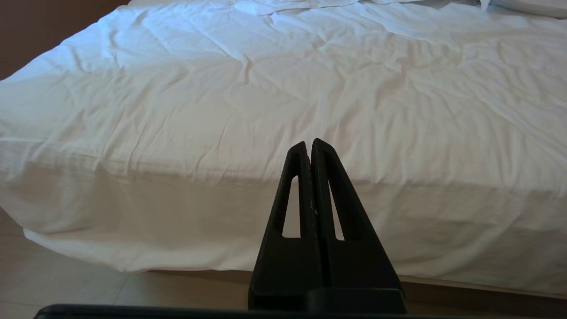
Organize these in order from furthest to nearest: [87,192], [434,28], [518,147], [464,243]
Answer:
[434,28] > [87,192] > [464,243] > [518,147]

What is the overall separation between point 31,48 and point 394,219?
5.998 feet

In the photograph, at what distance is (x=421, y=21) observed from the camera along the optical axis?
2.420ft

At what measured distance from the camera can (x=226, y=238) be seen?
514 mm

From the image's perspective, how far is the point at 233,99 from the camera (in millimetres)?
491

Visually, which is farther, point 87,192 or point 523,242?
point 87,192

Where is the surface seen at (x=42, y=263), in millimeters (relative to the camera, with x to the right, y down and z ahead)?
(-761, 316, 897)

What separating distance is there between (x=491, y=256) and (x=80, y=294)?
1.020 meters

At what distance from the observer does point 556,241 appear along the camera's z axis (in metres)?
0.401

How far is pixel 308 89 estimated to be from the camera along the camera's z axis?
1.656 feet

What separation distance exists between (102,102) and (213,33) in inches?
13.41

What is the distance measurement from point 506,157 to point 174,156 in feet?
1.540

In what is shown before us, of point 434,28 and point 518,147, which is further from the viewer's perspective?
point 434,28

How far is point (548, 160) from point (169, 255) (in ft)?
2.062

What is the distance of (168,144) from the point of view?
43.3 centimetres

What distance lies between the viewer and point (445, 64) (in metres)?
0.560

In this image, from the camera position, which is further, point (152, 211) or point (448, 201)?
point (152, 211)

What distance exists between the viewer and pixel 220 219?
47.9 centimetres

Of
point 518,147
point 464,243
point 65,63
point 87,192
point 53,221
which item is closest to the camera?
point 518,147

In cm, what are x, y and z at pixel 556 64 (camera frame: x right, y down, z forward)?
(52.4, -18.9, 54.4)

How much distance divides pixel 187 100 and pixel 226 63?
0.147 metres

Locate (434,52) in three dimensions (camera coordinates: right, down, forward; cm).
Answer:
(31.9, -23.4, 59.9)

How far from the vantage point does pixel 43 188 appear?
0.501m
